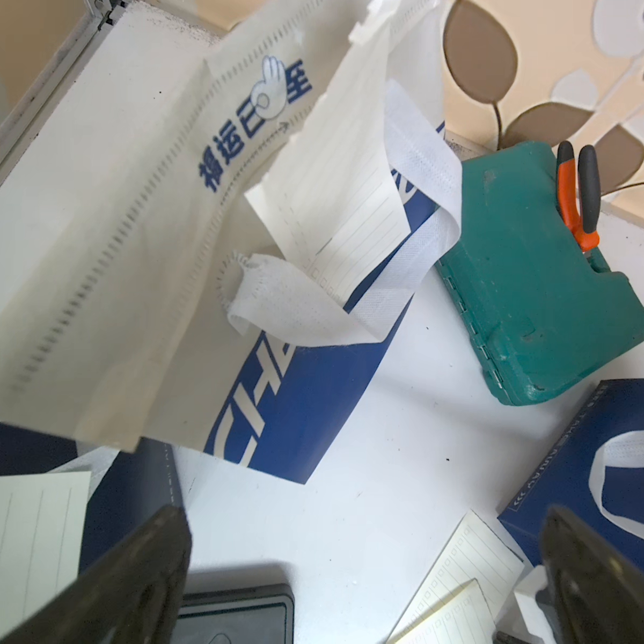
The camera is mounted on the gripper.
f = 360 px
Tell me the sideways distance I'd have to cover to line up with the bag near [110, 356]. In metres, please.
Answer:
Left by 0.059 m
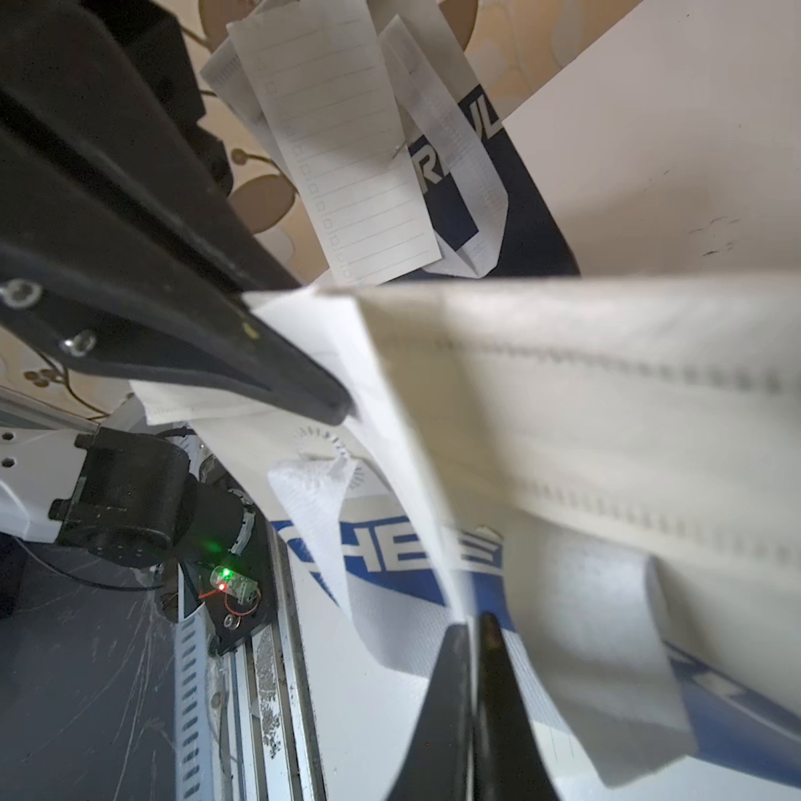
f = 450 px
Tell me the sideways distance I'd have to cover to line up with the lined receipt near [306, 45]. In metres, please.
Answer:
Left by 0.079 m
